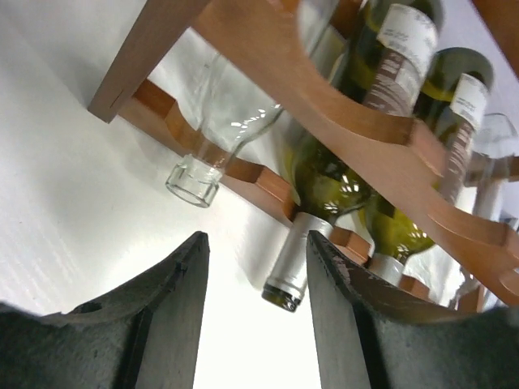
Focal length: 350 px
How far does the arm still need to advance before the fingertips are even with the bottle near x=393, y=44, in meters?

0.184 meters.

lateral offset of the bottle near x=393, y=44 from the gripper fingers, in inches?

4.2 inches right.

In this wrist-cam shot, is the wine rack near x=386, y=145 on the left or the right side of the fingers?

Right.

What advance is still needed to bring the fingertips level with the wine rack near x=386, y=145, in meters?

0.028 meters.

